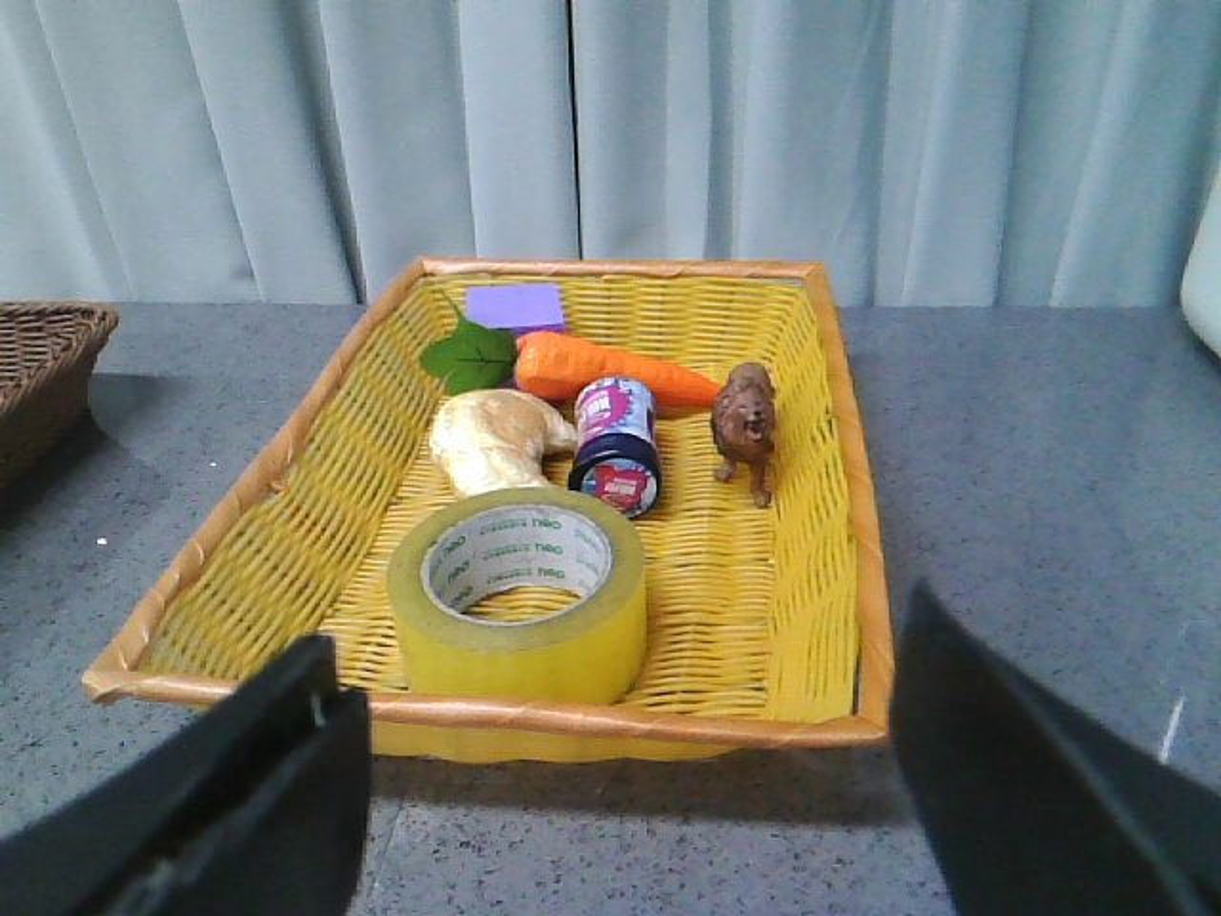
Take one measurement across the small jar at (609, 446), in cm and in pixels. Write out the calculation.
True span ≈ 4.1 cm
Edges: (579, 446), (655, 446)
Apparent span = 655 - 579 = 76 px
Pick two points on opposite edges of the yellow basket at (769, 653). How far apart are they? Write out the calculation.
True span ≈ 29.4 cm
Edges: (216, 507), (874, 514)
Apparent span = √((874 - 216)² + (514 - 507)²) = 658 px
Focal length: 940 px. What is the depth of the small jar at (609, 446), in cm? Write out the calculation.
Distance = focal length × true span / apparent span = 940 × 4.1 / 76 = 50.7 cm
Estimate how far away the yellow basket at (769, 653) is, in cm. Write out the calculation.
Distance = focal length × true span / apparent span = 940 × 29.4 / 658 = 42.0 cm
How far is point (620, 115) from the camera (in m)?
0.702
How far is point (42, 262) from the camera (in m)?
0.824
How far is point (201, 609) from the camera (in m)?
0.385
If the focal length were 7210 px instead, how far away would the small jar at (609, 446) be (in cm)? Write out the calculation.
Distance = focal length × true span / apparent span = 7210 × 4.1 / 76 = 389.0 cm
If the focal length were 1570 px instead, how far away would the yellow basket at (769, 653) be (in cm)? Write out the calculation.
Distance = focal length × true span / apparent span = 1570 × 29.4 / 658 = 70.1 cm
